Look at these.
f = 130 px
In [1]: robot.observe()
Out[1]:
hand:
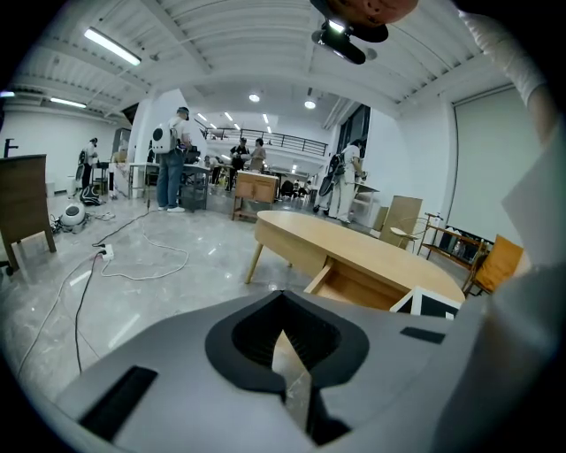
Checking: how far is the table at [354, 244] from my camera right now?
It's 1.7 ft away.
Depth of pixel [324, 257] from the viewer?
It's 1.4 ft away.
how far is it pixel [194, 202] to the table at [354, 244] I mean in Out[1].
Roughly 8.2 ft.
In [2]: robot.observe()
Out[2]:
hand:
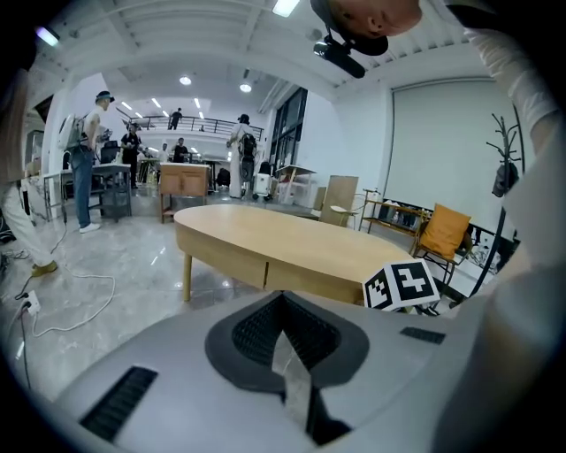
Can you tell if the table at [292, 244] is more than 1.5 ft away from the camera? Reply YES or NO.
NO
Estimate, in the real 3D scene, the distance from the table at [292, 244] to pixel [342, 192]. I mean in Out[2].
I get 6.8 ft.
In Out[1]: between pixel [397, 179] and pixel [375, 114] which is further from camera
My answer is pixel [375, 114].
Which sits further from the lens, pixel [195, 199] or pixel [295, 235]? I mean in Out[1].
Pixel [195, 199].
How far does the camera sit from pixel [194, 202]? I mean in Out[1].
7.0 ft, roughly.
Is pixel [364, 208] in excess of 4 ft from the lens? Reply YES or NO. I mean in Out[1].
YES
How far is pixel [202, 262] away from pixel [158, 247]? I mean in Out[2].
About 1.6 ft apart.
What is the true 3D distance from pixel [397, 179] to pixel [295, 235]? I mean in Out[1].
Around 8.6 ft.
